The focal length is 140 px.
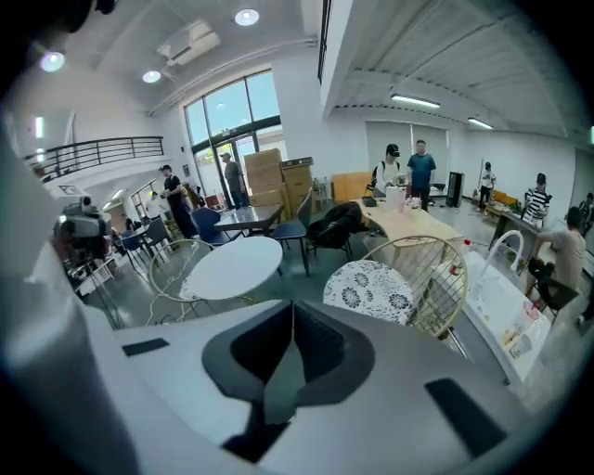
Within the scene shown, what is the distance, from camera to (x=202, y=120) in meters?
3.639

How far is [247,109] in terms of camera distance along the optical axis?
137.91 inches

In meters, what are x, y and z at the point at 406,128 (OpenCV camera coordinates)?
(3.466, -3.364, 3.055)

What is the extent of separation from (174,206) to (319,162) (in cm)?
423.7

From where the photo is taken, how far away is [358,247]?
2055 mm

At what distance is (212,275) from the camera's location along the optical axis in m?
0.621

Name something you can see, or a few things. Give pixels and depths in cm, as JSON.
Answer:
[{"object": "chair", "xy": [367, 288], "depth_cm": 61.9}]

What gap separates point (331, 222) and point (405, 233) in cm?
70.7

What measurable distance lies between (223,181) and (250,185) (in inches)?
92.16

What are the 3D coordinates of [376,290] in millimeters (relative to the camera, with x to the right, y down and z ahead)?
(381, 265, 591)

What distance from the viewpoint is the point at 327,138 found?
3.669 meters

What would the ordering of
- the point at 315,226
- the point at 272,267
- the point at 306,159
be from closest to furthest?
1. the point at 272,267
2. the point at 315,226
3. the point at 306,159

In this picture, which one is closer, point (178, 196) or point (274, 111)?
point (178, 196)

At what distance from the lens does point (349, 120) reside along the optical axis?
3308mm

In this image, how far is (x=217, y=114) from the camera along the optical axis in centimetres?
360.3

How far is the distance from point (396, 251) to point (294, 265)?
1159mm

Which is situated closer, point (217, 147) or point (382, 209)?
point (382, 209)

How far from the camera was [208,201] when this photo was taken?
4744 mm
